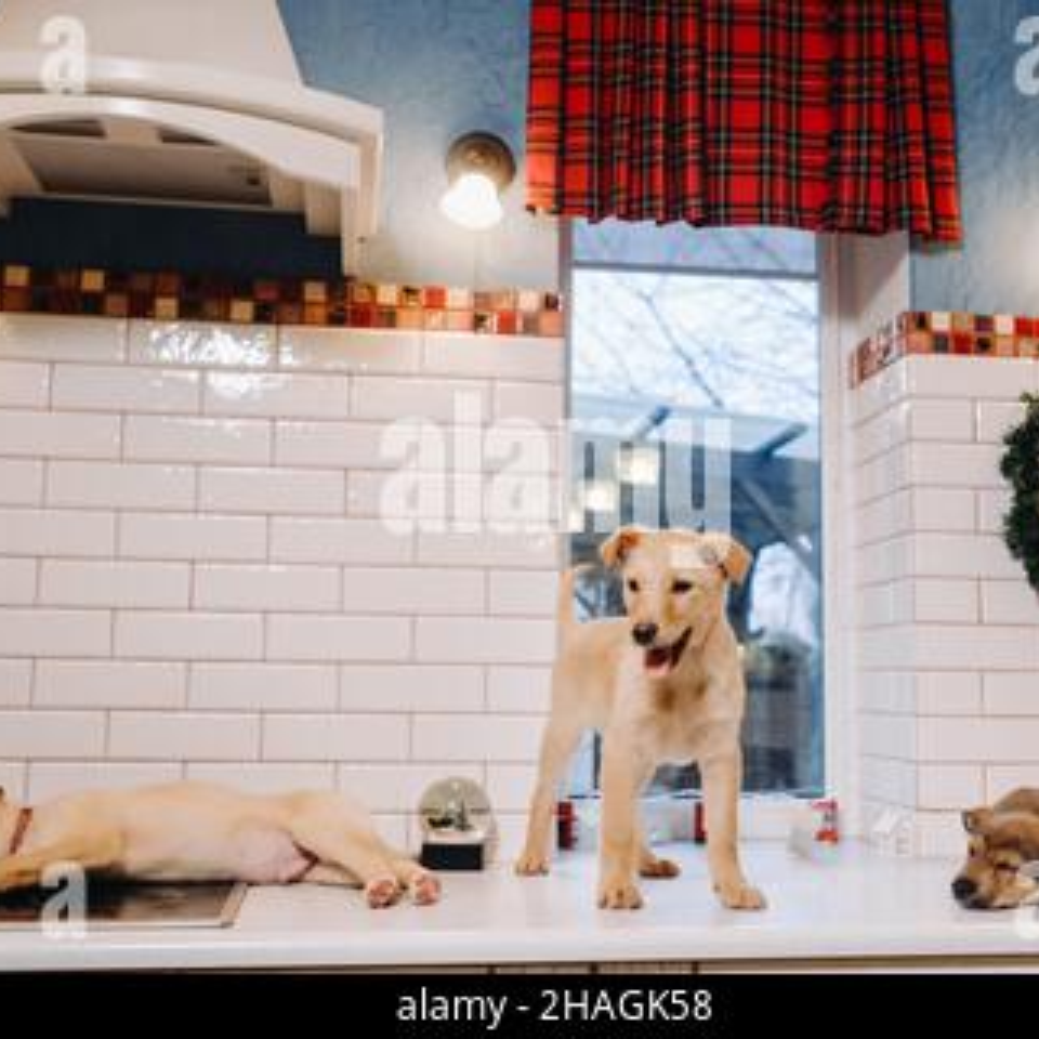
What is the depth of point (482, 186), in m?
2.357
